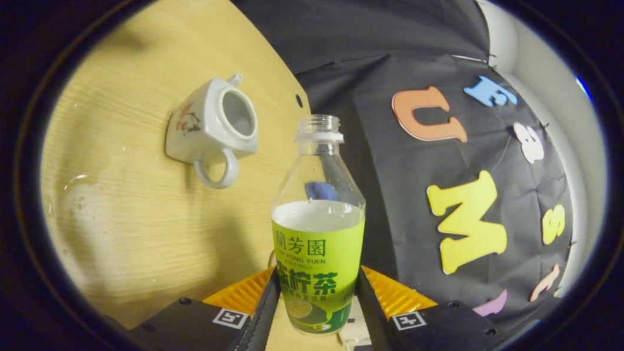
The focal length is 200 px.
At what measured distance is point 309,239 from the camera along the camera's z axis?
92mm

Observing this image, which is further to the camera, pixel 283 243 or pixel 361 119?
pixel 361 119

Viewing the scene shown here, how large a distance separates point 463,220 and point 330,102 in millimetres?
756

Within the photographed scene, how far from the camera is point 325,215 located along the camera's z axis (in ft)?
0.314

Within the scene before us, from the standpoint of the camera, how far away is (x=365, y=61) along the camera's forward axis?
0.808m

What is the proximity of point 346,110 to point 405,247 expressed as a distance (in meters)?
0.631

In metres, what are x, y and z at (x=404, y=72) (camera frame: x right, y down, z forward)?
(0.455, -0.604, 0.751)

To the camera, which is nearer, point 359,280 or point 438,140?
point 359,280

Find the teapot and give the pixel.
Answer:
[211, 125]

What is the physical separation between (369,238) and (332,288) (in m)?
0.523

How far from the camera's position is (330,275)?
94 mm

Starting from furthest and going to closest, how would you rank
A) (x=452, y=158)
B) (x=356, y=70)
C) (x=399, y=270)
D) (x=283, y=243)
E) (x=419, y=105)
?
1. (x=356, y=70)
2. (x=419, y=105)
3. (x=452, y=158)
4. (x=399, y=270)
5. (x=283, y=243)

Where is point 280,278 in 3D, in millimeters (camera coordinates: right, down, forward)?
(-22, 78, 110)

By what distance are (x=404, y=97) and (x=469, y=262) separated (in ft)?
2.625

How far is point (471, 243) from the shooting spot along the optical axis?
0.446 meters

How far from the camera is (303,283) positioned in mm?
96

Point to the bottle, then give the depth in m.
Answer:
(317, 229), 0.092 m

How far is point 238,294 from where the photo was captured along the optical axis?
8.3 centimetres

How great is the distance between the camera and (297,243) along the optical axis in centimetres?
9.3
